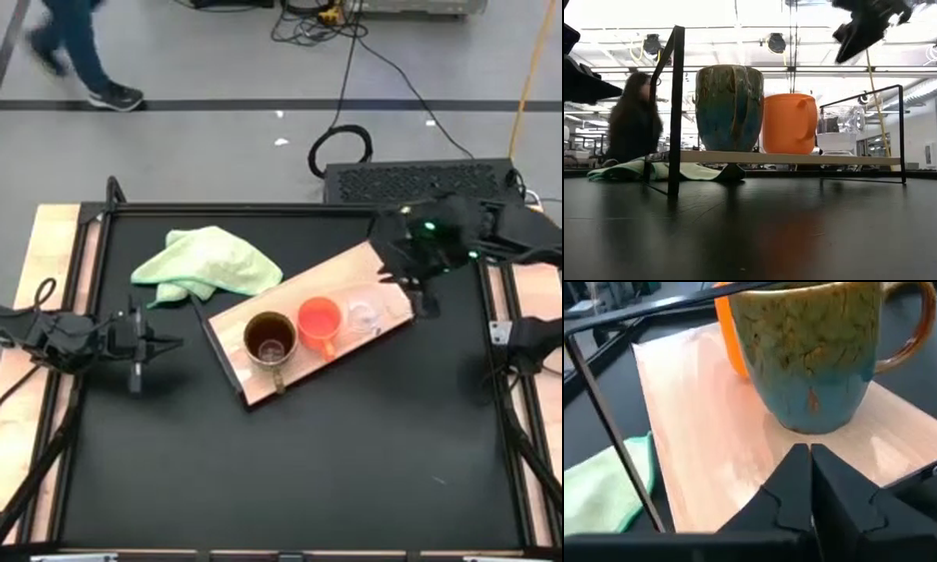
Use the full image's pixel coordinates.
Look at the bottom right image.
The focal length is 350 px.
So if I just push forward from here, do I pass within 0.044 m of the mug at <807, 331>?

Yes

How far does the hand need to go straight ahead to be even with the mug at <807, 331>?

About 0.113 m

